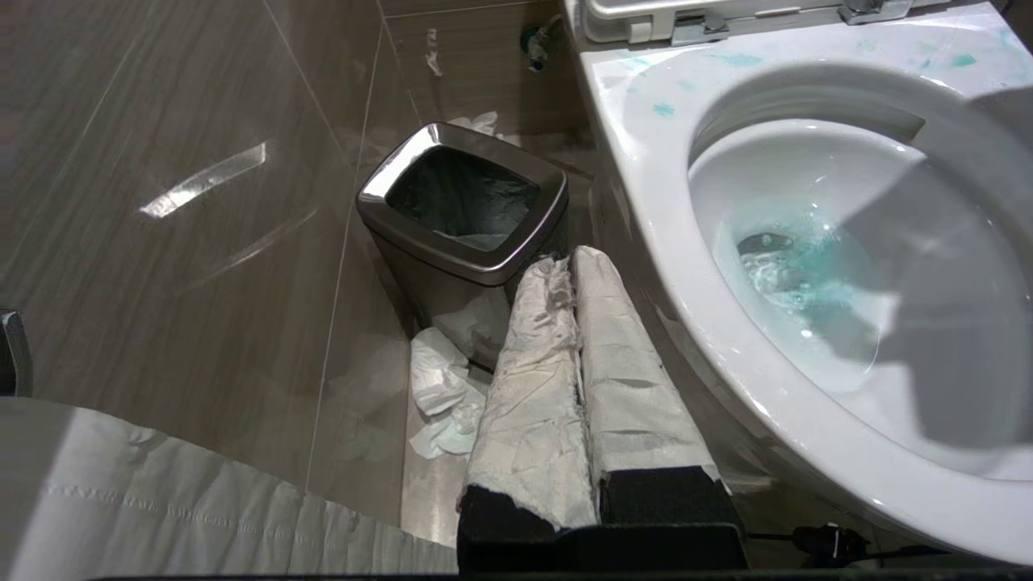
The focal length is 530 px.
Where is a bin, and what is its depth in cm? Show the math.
Location: (461, 204)
Opposite edges: (410, 305), (510, 144)
Size in the image = sqrt((510 - 410)^2 + (305 - 144)^2) = 190 px
Actual size: about 26.9 cm
Distance = focal length * actual size / size in the image = 530 * 26.9 / 190 = 75.0 cm
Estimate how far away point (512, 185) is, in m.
0.67
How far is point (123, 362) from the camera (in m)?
0.30
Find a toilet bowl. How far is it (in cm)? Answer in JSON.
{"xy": [812, 202], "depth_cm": 59.5}
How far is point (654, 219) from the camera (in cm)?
41.9
